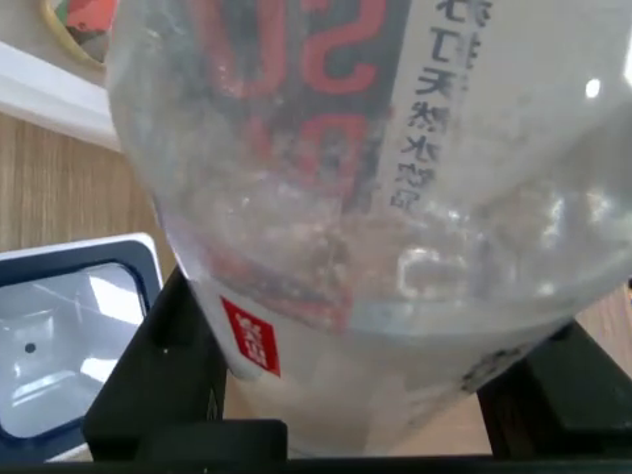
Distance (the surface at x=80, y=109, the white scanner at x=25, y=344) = 112 mm
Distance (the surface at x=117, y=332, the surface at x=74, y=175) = 121 mm
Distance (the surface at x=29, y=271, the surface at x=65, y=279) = 16 mm
